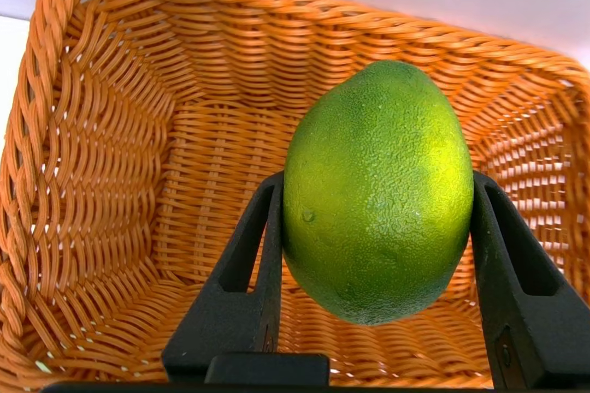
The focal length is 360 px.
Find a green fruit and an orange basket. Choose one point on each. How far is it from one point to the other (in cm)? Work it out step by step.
Green fruit: pixel (379, 172), depth ≈ 9.5 cm
Orange basket: pixel (171, 86), depth ≈ 21.9 cm
Difference across the image ≈ 13.3 cm
Depth difference = 21.9 − 9.5 = 12.4 cm
Distance = √(difference across the image² + depth difference²) = √(13.3² + 12.4²) = 18.2 cm
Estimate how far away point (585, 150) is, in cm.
20.3
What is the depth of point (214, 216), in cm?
23.1
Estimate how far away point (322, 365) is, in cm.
6.3
